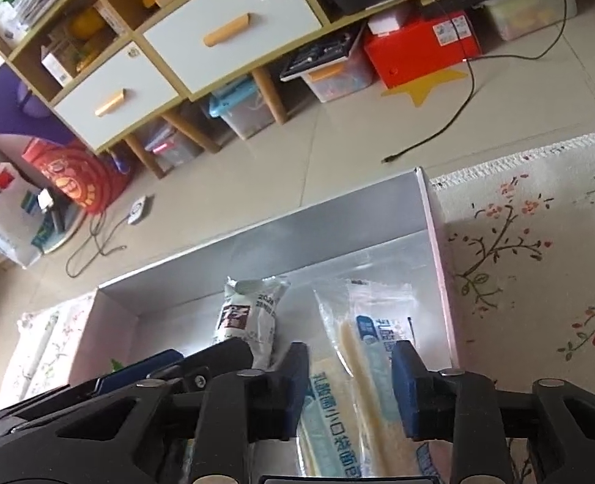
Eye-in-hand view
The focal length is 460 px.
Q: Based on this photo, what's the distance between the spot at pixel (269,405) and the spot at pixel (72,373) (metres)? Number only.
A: 0.241
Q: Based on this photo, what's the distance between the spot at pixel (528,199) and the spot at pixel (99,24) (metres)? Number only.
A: 1.188
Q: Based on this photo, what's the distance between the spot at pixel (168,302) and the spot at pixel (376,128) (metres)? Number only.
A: 0.671
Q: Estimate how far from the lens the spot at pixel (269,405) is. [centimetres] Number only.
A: 9.2
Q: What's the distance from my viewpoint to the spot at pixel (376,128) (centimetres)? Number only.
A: 88.1
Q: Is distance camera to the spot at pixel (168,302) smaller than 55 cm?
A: Yep.
